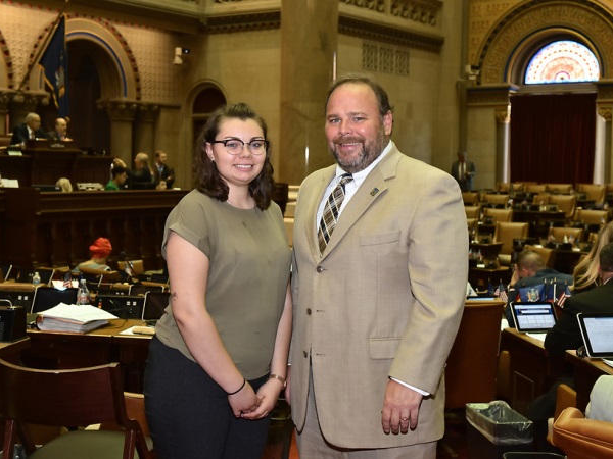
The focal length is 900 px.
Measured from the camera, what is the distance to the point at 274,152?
1581cm

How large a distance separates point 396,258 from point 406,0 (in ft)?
52.7

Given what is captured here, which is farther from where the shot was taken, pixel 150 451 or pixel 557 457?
pixel 557 457

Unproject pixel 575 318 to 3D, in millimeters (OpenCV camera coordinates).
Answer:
(1199, 398, 3996)

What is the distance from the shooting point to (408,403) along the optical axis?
2231mm

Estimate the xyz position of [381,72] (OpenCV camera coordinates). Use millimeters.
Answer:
(1434, -2996, 17129)

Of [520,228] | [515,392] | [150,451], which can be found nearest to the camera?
[150,451]

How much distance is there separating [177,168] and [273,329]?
14610mm

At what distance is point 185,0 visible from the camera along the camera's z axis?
15.7 metres

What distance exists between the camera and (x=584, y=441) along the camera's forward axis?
86.3 inches

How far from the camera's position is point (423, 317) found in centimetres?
224

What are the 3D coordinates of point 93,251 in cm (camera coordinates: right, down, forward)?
(-180, 19, 757)

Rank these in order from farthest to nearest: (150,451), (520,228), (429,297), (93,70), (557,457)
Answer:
(93,70) > (520,228) > (557,457) > (150,451) > (429,297)

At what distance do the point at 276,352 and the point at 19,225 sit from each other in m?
7.50

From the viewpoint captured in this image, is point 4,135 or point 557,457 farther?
point 4,135

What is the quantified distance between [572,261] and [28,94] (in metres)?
8.52

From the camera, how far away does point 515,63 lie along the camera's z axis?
2111 centimetres

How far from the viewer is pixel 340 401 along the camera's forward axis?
2.39 m

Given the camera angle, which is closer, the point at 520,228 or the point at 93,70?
the point at 520,228

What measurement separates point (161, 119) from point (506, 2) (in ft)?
29.1

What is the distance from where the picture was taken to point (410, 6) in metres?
17.9

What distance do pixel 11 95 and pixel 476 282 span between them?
7954 millimetres

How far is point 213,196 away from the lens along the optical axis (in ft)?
7.92
